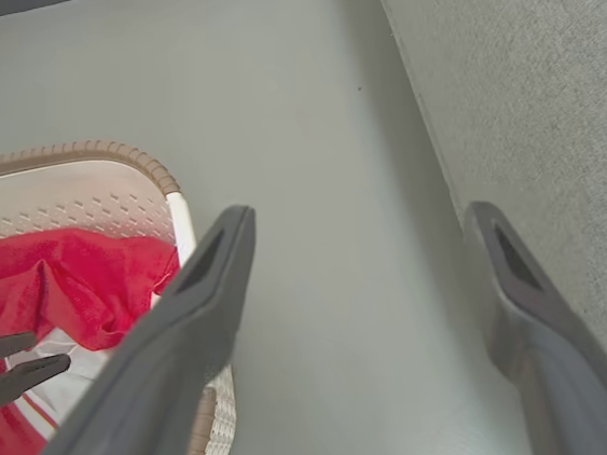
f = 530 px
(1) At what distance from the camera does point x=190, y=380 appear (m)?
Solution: 0.088
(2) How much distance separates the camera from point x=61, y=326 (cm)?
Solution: 40.8
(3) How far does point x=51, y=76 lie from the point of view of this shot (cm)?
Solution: 59.3
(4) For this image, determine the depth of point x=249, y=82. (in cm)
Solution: 55.1
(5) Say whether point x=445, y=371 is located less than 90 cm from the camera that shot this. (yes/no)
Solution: Yes
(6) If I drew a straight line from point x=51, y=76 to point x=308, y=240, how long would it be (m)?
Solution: 0.346
